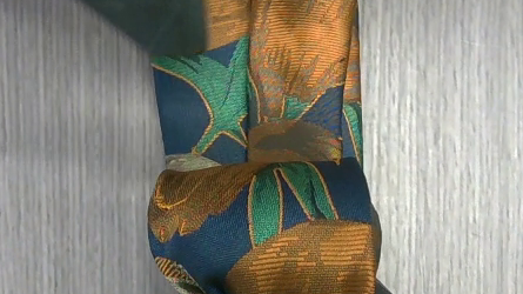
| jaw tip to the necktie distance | 0.05 m |
